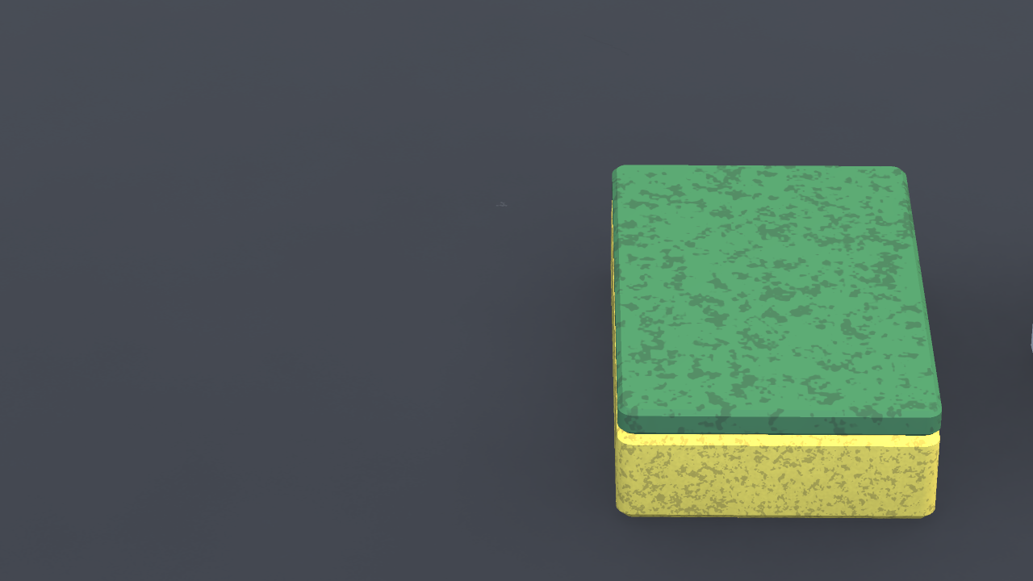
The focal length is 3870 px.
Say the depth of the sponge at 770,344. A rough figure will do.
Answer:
797 millimeters
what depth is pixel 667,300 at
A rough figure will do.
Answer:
811 millimeters
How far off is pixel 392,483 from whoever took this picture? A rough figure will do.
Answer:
801 millimeters
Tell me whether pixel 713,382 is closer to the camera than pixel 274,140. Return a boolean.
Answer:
True
